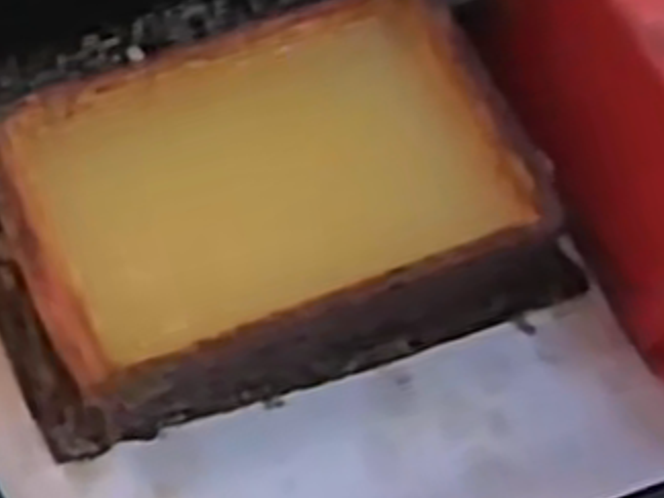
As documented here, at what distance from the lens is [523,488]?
60.1 centimetres

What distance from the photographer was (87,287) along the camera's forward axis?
561 mm

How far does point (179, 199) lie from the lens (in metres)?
0.579

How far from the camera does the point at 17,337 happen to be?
0.610 metres

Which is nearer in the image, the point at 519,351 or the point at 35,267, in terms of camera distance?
the point at 35,267

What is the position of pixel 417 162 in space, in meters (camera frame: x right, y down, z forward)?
(0.032, -0.033, 0.588)

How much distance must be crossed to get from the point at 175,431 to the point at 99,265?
8.0 cm

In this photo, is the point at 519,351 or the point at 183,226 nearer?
the point at 183,226

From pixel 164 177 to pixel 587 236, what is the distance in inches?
7.00

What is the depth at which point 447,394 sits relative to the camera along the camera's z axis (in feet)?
2.048

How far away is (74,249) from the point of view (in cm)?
56.7

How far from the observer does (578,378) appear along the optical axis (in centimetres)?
63.0

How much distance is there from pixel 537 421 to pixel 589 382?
0.093 ft

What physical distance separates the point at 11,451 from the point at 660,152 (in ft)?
0.898

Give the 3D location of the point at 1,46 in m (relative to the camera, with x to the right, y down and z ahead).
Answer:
(-0.147, -0.090, 0.667)

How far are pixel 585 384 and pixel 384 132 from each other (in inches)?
5.27

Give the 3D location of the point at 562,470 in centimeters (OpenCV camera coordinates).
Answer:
(8.9, 8.6, 60.4)

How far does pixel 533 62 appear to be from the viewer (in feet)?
2.069

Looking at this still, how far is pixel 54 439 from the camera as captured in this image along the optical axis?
1.946ft

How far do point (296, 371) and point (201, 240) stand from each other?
0.076 meters
